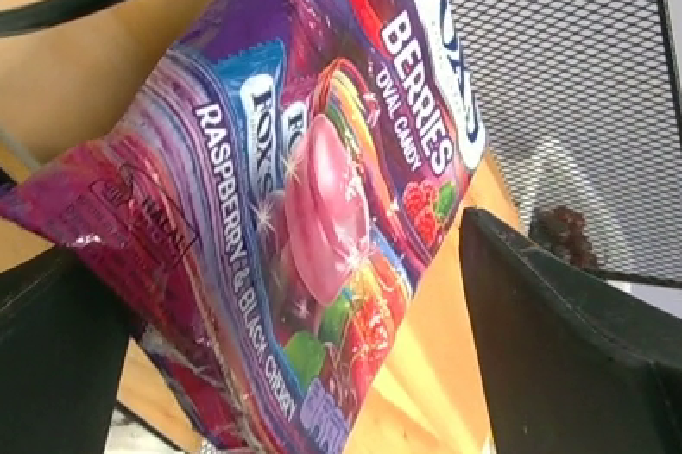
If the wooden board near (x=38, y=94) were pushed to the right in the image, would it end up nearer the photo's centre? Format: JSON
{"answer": "yes"}
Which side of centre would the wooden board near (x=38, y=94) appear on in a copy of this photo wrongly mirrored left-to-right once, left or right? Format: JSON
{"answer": "right"}
